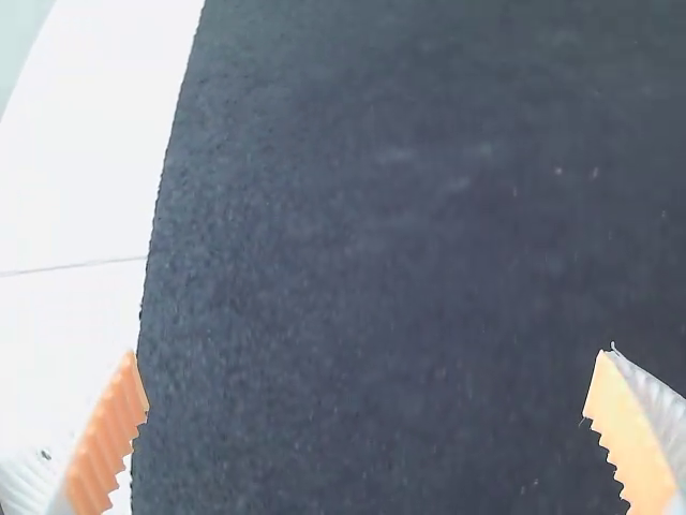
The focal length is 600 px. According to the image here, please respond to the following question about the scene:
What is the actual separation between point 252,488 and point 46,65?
1.719ft

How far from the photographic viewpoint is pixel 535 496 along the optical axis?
0.972ft

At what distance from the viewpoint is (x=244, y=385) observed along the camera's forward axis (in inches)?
13.65

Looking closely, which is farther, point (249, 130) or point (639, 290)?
point (249, 130)

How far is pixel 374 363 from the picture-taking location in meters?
0.342

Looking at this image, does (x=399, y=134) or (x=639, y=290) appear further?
(x=399, y=134)

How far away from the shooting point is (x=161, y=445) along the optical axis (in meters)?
0.337

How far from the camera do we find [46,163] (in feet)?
1.564

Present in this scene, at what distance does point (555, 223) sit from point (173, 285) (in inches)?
10.06

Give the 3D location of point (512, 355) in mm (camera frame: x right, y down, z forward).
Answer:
(83, 50, 331)

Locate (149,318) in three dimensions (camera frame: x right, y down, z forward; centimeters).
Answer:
(-14.9, 3.4, 37.5)

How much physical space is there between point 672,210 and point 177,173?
1.178 ft

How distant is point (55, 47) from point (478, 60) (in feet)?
1.596

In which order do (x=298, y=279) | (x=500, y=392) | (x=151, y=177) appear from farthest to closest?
(x=151, y=177) > (x=298, y=279) > (x=500, y=392)

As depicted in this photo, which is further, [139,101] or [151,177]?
[139,101]

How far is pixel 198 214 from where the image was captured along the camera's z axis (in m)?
0.403

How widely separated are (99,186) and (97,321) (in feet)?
0.404

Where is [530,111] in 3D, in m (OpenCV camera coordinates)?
(0.115, -0.113, 0.399)

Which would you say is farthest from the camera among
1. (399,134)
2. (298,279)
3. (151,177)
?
(151,177)

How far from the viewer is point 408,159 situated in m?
0.395

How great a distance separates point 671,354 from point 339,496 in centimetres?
21.5

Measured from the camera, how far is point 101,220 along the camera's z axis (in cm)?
43.5

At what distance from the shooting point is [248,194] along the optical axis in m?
0.403
